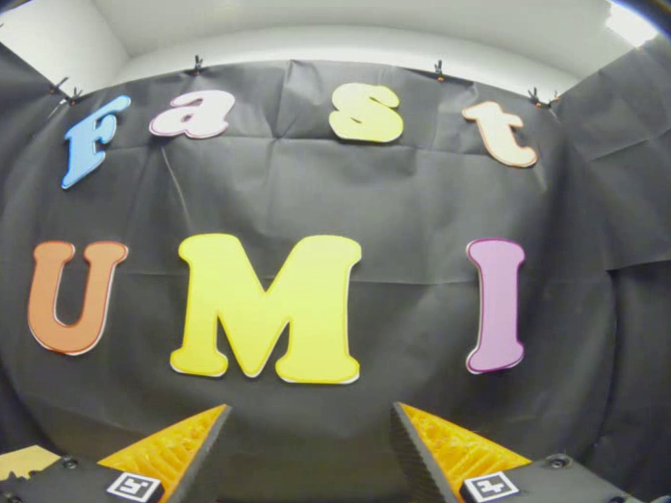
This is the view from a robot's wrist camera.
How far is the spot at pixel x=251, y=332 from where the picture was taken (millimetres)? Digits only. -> 587
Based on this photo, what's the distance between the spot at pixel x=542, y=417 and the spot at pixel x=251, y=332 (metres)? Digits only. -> 0.743
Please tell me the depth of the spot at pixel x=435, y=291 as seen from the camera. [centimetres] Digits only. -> 64.6
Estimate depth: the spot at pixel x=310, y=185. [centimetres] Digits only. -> 78.6
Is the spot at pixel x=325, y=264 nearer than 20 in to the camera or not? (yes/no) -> No.
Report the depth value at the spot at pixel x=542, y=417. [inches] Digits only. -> 20.6
